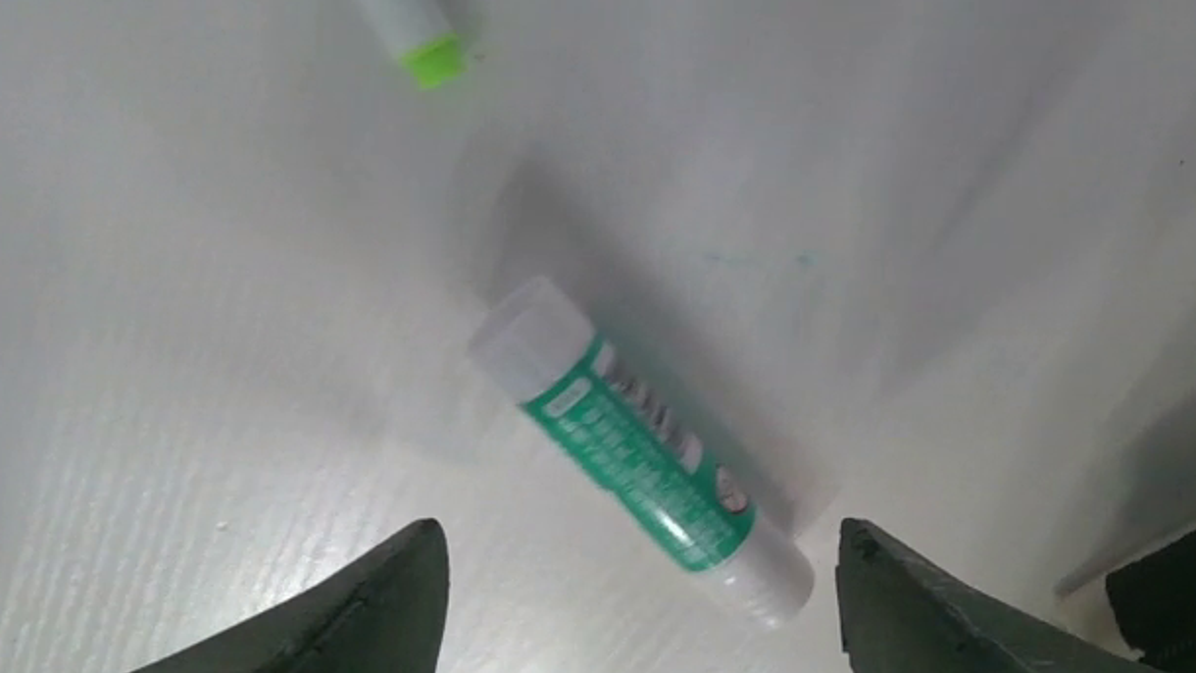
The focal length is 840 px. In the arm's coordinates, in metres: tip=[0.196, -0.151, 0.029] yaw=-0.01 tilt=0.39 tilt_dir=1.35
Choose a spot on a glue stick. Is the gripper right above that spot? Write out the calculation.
Glue stick: at (649, 458)
Where the gripper would land: (638, 526)
Error right in the image ≈ 0.002 m
Error up in the image ≈ 0.014 m
Image right, in the arm's axes = (cos(yaw), sin(yaw)) = (cos(-0.01), sin(-0.01)) = (1.000, -0.010)
Image up, in the arm's axes = (-sin(yaw), cos(yaw)) = (0.010, 1.000)
Move = error right * image right + error up * image up = 0.002 * (1.000, -0.010) + 0.014 * (0.010, 1.000) = (0.002, 0.014) m
Goal = tip + move = (0.196, -0.151) + (0.002, 0.014) = (0.198, -0.137) m
Distance to move = sqrt(0.002^2 + 0.014^2) = 0.014 m
Lined up (within 0.02 m)? 0.014 < 0.02, so yes
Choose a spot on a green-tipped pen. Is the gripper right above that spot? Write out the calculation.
Green-tipped pen: at (412, 12)
Where the gripper would land: (638, 526)
Error right in the image ≈ -0.031 m
Error up in the image ≈ 0.084 m
Image right, in the arm's axes = (cos(yaw), sin(yaw)) = (cos(-0.01), sin(-0.01)) = (1.000, -0.010)
Image up, in the arm's axes = (-sin(yaw), cos(yaw)) = (0.010, 1.000)
Move = error right * image right + error up * image up = -0.031 * (1.000, -0.010) + 0.084 * (0.010, 1.000) = (-0.030, 0.084) m
Goal = tip + move = (0.196, -0.151) + (-0.030, 0.084) = (0.166, -0.067) m
Distance to move = sqrt((-0.030)^2 + 0.084^2) = 0.089 m
Lined up (within 0.02 m)? 0.089 >= 0.02, so no
